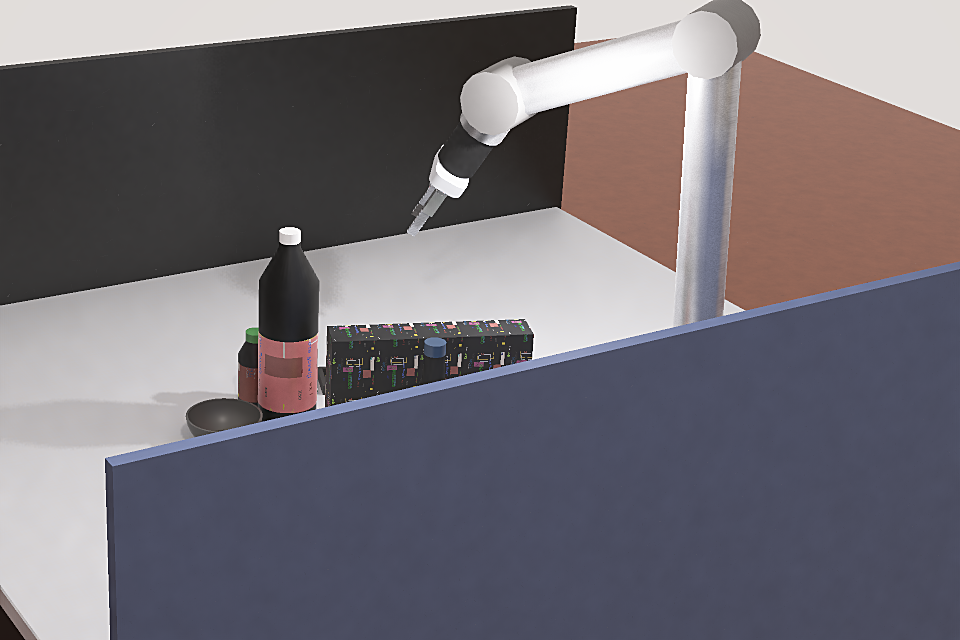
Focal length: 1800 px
Q: What depth would a depth sensor at the camera report for the bowl seen at 221,415?
A: ~2.69 m
Q: Depth estimate for the bottle seen at 288,331, please.
A: ~2.61 m
Q: Do you think the point at 501,343 or the point at 746,98 is closer to the camera?
A: the point at 501,343
Q: So how far is the point at 308,347 from the point at 146,404?
A: ~0.30 m
